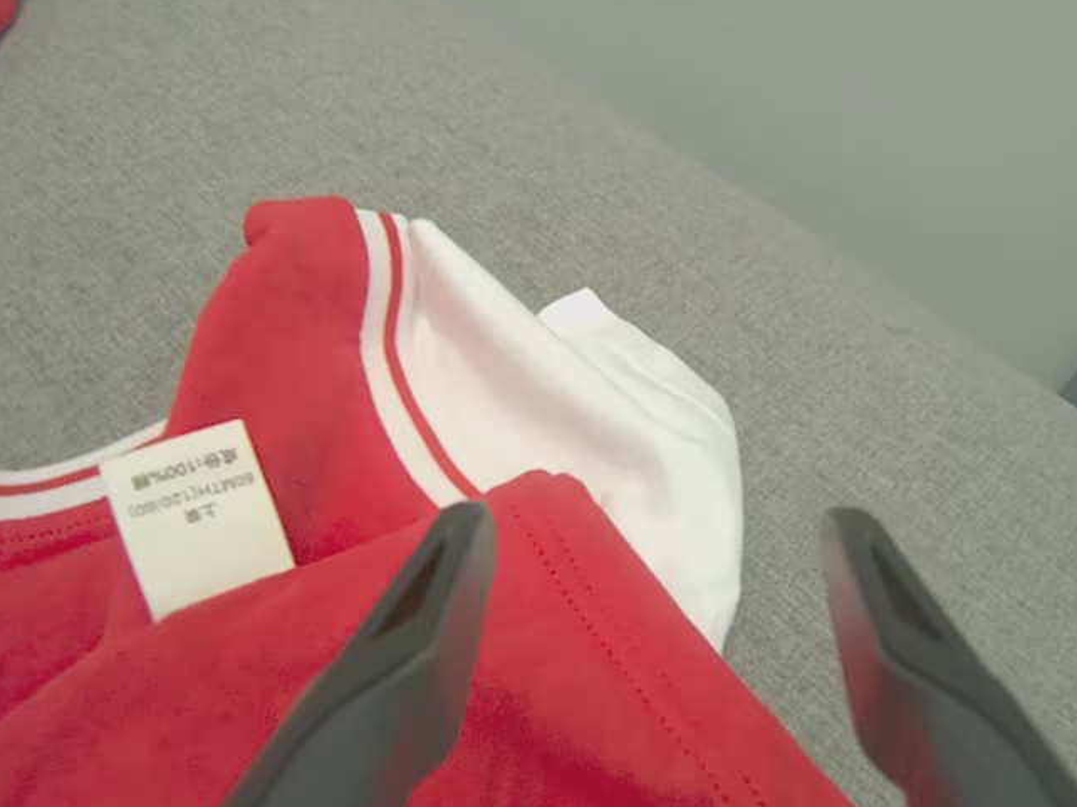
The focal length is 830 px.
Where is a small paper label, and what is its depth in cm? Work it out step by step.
Position in the image: (192, 500)
Edge pixels: (167, 440), (224, 590)
Size in the image = √((224 - 167)² + (590 - 440)²) = 160 px
Real size ≈ 3.0 cm
Distance = focal length · real size / size in the image = 830 · 3.0 / 160 = 15.6 cm
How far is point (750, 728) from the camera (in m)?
0.14
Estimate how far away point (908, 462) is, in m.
0.23
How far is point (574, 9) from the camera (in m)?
0.64
